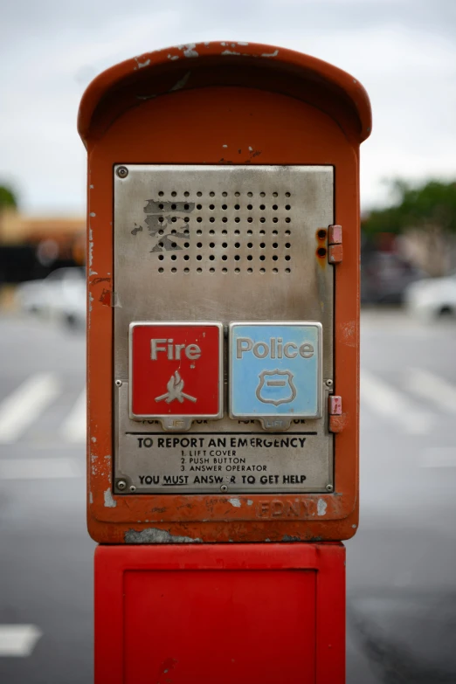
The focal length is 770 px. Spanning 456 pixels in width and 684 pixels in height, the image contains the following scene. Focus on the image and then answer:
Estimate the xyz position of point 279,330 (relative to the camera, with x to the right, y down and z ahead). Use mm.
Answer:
(140, -31, 2117)

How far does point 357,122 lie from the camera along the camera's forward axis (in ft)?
6.98

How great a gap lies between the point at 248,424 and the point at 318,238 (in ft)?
1.81

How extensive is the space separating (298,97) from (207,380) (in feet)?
2.69

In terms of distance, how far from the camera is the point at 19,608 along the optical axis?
13.6 feet

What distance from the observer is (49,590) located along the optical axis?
438 centimetres

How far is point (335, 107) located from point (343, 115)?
0.11 ft

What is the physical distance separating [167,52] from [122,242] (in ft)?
1.66

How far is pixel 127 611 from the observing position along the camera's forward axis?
2.15m

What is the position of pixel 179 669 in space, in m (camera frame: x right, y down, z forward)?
(-0.14, 0.92, 2.16)

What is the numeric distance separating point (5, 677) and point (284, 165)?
2.70 metres

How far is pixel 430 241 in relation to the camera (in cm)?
2861

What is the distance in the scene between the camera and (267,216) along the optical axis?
7.03 feet

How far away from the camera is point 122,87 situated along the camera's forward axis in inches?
81.4

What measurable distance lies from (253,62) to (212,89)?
0.16 m

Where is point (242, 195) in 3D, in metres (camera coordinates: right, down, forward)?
(0.04, -0.41, 2.13)

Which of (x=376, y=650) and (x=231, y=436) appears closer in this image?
(x=231, y=436)

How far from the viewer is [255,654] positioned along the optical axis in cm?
217

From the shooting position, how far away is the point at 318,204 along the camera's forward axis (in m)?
2.14

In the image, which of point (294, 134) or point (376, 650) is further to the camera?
point (376, 650)

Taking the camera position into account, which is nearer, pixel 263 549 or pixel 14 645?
pixel 263 549
